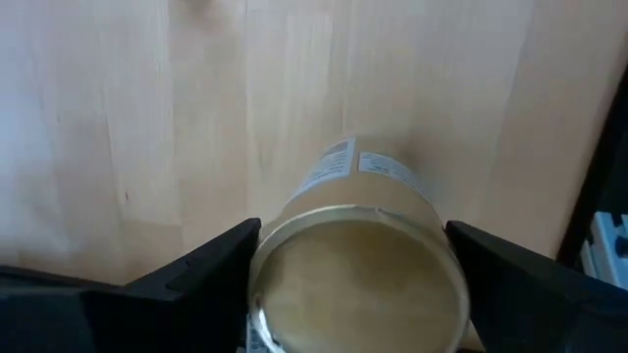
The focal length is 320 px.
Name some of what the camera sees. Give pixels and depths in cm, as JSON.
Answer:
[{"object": "round wall", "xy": [256, 257], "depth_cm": 8.1}, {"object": "round tan-topped spice jar", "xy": [357, 275], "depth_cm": 7.9}]

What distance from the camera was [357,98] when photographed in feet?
0.561

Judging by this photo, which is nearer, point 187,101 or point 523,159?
point 523,159

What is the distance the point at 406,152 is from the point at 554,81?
0.077 metres

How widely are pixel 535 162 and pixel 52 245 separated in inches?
13.05

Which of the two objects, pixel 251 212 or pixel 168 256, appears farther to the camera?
pixel 168 256

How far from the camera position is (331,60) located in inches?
6.58

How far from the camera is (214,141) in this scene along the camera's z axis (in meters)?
0.192

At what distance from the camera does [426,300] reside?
79mm

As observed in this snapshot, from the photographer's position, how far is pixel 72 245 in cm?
23.7

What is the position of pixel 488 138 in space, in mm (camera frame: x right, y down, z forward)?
(90, -22, 166)

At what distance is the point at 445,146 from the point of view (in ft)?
0.561

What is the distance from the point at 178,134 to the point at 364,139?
11.3cm

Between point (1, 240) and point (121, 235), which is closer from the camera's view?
point (121, 235)

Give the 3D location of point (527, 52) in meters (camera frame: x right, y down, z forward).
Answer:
(0.101, -0.061, 0.151)

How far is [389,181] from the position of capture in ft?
0.309

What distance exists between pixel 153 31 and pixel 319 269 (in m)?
0.171

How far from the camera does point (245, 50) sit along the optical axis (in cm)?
17.3
